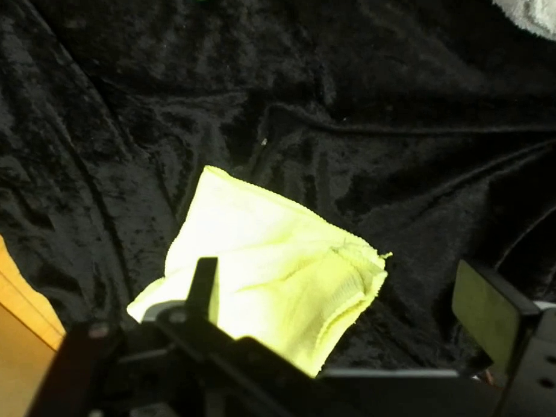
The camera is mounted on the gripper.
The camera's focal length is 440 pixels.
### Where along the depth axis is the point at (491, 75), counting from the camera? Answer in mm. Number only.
305

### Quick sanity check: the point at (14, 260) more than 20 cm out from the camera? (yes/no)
yes

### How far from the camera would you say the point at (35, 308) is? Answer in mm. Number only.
382

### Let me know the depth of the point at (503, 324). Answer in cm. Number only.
13.3

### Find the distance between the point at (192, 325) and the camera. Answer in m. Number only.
0.110

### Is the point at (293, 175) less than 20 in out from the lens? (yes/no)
yes

